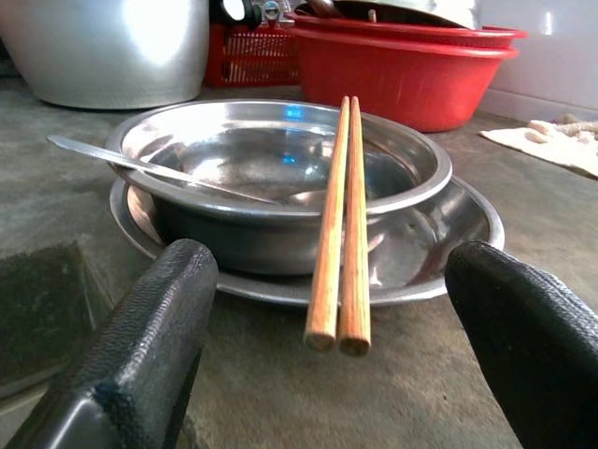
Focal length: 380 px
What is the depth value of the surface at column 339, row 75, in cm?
39.4 centimeters
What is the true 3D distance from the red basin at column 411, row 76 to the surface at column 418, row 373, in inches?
12.3 inches
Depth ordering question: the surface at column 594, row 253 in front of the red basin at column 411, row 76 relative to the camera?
yes
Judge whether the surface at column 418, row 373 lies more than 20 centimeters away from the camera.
no
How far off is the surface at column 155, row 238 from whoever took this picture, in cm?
14.5 centimeters
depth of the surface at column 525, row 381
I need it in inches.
2.7 inches
